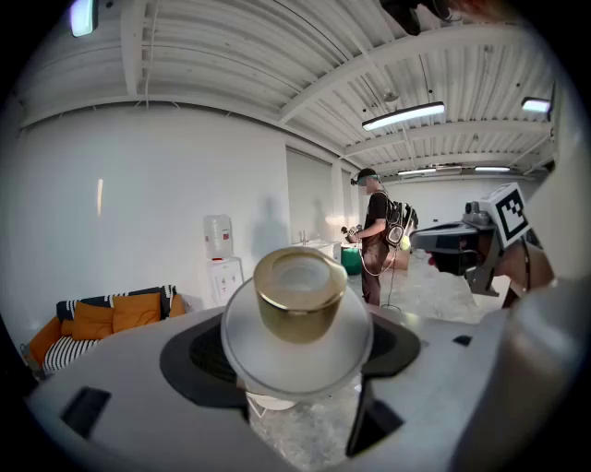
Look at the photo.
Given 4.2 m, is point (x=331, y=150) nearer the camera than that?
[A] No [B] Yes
B
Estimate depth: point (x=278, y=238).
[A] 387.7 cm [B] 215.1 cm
B
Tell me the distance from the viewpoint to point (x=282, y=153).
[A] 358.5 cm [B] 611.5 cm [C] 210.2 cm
C
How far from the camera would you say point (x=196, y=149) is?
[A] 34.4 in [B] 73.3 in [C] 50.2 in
C
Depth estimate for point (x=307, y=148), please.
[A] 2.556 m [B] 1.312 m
A
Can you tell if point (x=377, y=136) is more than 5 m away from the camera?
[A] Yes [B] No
B
